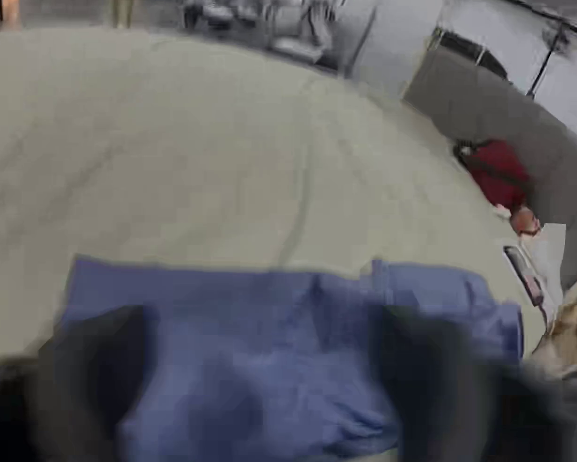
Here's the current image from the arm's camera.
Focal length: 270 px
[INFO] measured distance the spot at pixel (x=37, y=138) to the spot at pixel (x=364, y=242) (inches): 14.8
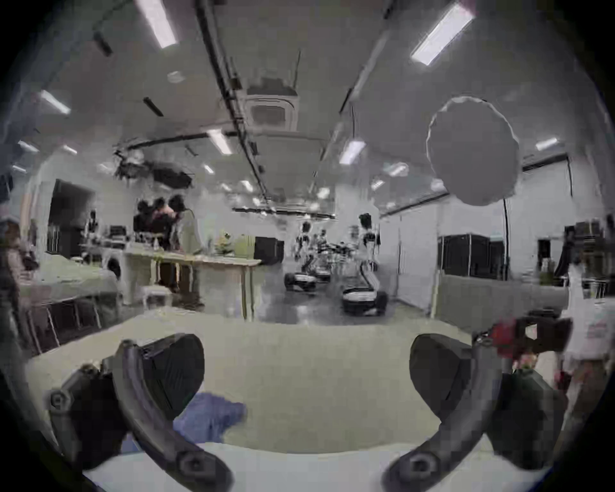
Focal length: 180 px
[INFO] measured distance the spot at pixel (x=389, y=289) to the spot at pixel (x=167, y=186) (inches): 322.3
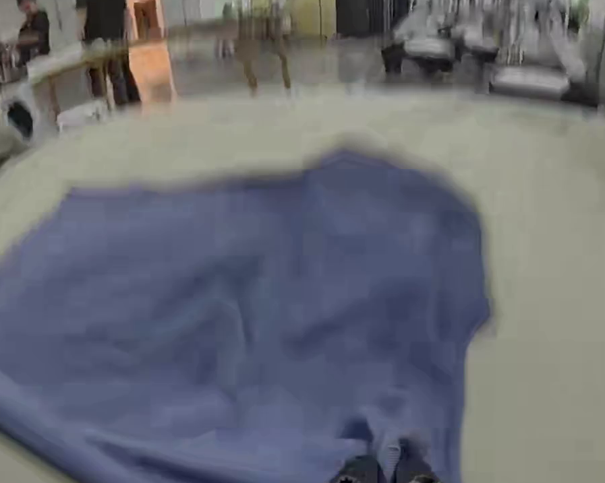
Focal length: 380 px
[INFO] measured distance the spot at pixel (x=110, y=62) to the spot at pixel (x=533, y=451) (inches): 150.6
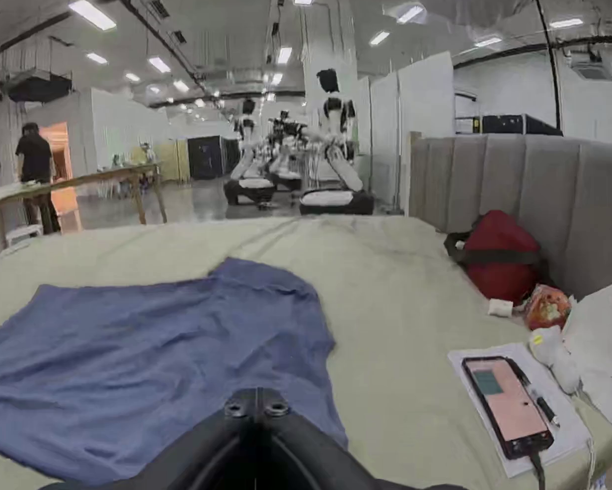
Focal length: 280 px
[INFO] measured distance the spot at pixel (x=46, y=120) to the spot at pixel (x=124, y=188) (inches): 121.7
